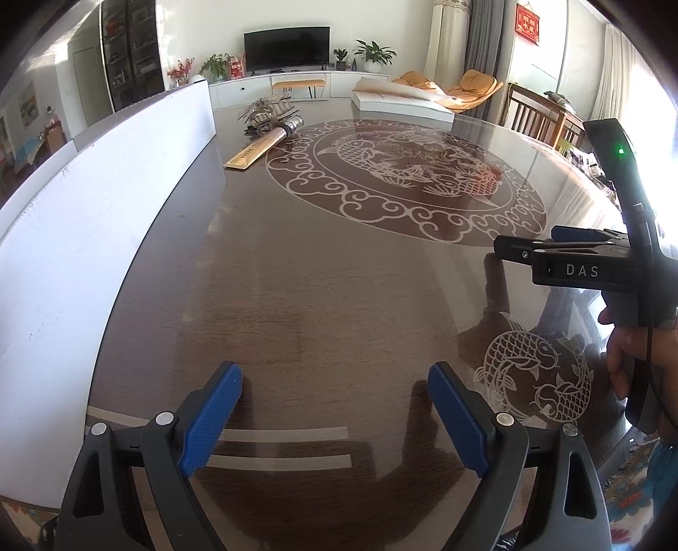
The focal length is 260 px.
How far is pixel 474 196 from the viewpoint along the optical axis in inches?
9.25

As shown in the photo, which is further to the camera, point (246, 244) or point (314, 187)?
point (314, 187)

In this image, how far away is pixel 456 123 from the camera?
43.4cm

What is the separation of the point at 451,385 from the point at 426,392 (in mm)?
32

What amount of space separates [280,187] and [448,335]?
0.190 meters

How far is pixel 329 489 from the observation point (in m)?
0.092

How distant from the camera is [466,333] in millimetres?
140

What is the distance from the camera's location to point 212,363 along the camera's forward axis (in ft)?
0.417

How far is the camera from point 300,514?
8.4 cm

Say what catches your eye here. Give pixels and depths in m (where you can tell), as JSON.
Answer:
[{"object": "white board", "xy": [106, 178]}, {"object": "long tan wooden stick", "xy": [254, 153], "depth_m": 0.265}]

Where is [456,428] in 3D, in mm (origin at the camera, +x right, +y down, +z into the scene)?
(45, 49, 79)

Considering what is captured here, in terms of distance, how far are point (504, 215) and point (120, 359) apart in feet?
1.141

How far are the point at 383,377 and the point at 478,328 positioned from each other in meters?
0.069

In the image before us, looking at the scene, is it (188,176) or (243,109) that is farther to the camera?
(243,109)

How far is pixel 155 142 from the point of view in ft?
0.590

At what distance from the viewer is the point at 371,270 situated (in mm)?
167

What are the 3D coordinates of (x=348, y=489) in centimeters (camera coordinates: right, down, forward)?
(0.7, 8.7, 9.2)

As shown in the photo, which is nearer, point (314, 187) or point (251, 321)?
point (251, 321)
